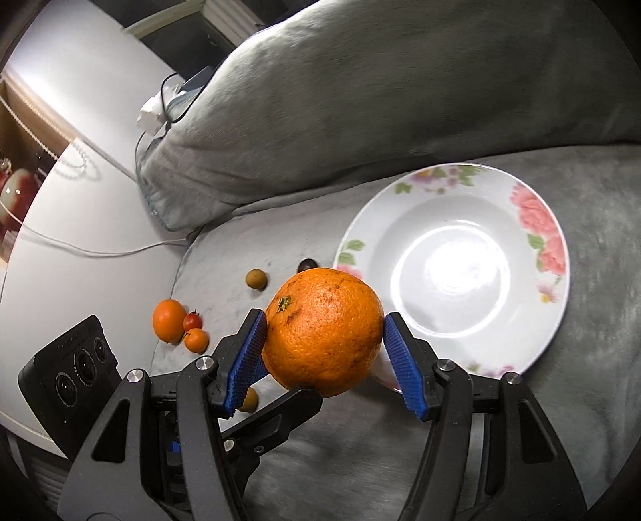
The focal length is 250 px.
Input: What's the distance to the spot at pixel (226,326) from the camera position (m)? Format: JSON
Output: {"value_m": 0.299}
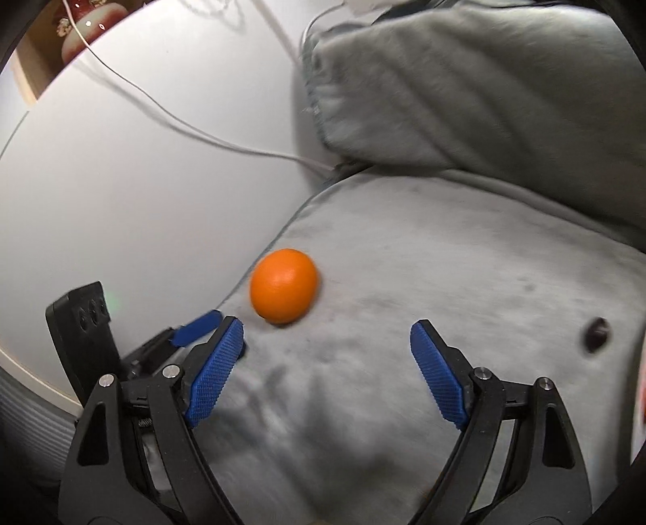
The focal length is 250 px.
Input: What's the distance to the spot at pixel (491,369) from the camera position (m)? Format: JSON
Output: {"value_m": 0.133}
